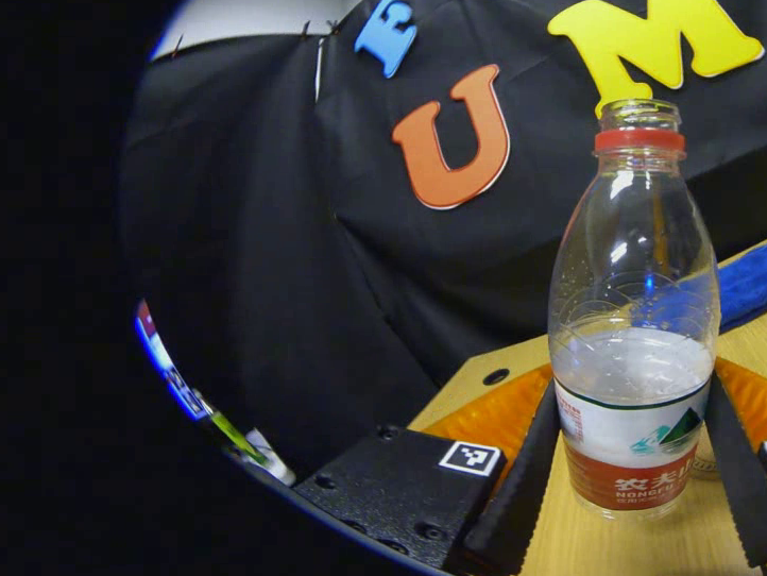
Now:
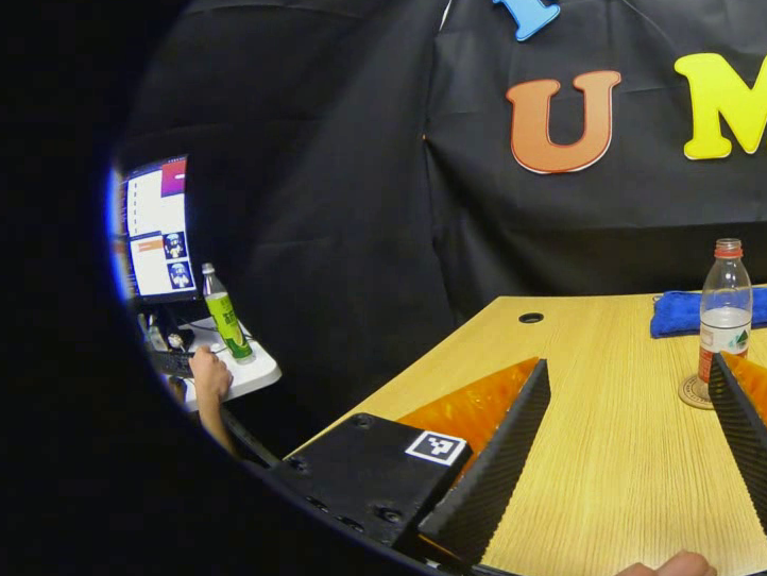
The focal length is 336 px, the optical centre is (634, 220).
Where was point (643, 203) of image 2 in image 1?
[576, 196]
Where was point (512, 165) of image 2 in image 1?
[422, 210]
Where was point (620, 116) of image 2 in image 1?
[512, 108]
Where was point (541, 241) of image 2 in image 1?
[487, 282]
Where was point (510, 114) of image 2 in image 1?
[402, 156]
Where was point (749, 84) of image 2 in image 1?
[641, 15]
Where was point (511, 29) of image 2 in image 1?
[378, 69]
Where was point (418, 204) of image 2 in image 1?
[354, 285]
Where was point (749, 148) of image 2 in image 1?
[673, 82]
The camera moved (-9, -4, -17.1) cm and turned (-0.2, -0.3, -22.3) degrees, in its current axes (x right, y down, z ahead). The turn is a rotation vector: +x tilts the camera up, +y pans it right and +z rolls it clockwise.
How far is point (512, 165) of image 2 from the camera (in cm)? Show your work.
Same point in image 1: (422, 210)
Lens distortion: too large to triangulate
Depth by eye ~ 75.5 cm
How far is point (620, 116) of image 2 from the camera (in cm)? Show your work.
Same point in image 1: (512, 108)
Lens distortion: too large to triangulate
Depth by eye ~ 74.0 cm
